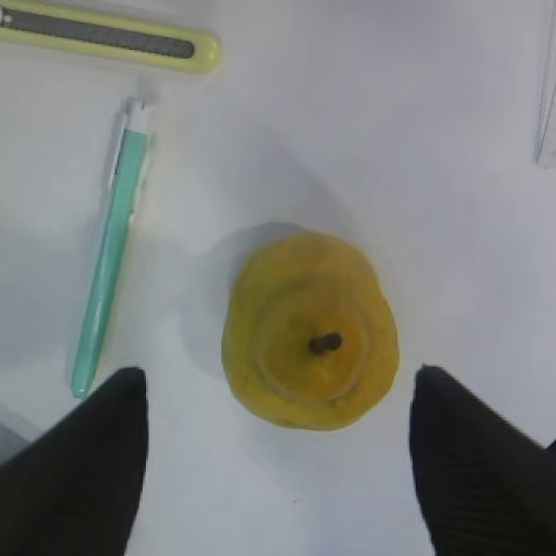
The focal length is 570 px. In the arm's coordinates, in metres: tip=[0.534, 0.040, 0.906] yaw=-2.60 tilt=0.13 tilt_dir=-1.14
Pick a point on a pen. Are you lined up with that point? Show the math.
Pen: pixel (136, 130)
Going straight down, the gripper lands at: (275, 321)
Offset right in the picture ≈ -0.052 m
Offset up in the picture ≈ 0.056 m
Picture right, in the arm's axes = (cos(yaw), sin(yaw)) = (cos(-2.60), sin(-2.60)) = (-0.857, -0.516)
Picture up, in the arm's axes = (-sin(yaw), cos(yaw)) = (0.516, -0.857)
Move = offset right * picture right + offset up * picture up = -0.052 * (-0.857, -0.516) + 0.056 * (0.516, -0.857) = (0.073, -0.021) m
Target = tip + move = (0.534, 0.040) + (0.073, -0.021) = (0.607, 0.019) m
Distance to move = sqrt(0.073^2 + (-0.021)^2) = 0.076 m
Lined up (within 0.02 m)? 0.076 >= 0.02, so no
